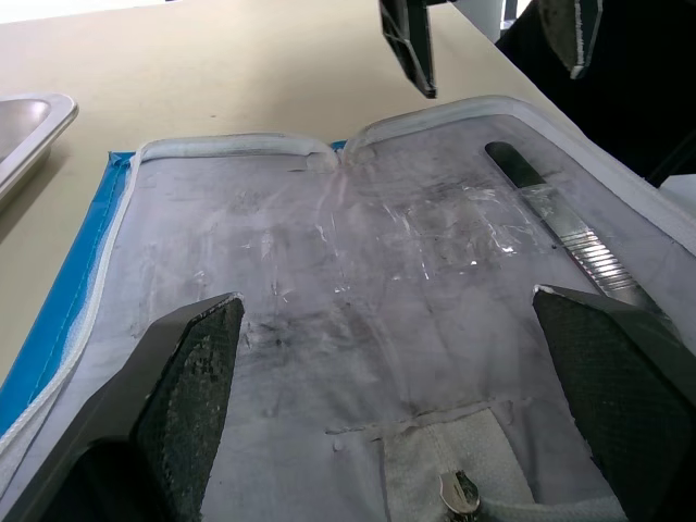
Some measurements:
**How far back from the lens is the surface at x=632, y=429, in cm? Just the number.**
6.6

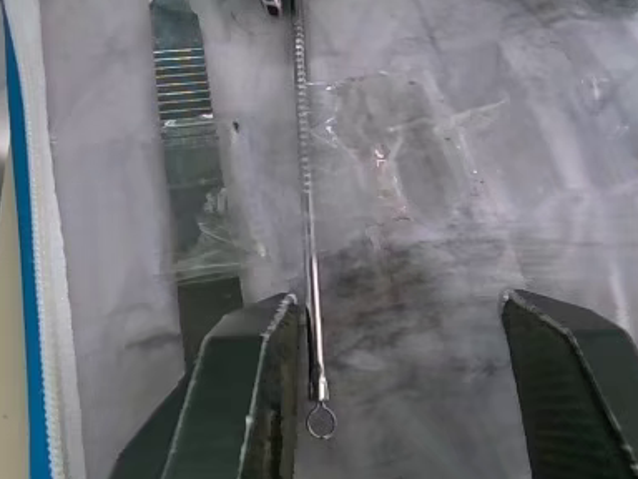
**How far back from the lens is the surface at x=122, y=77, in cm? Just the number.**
12.6

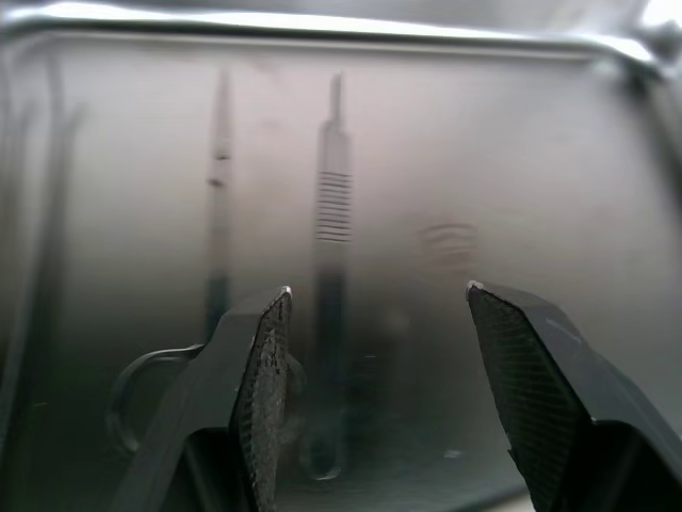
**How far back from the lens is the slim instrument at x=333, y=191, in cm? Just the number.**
13.3

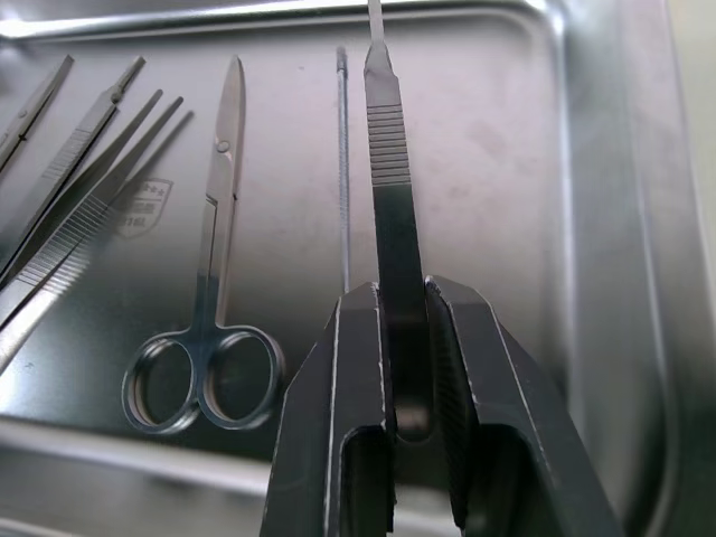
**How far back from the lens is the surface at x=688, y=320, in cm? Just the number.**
9.5

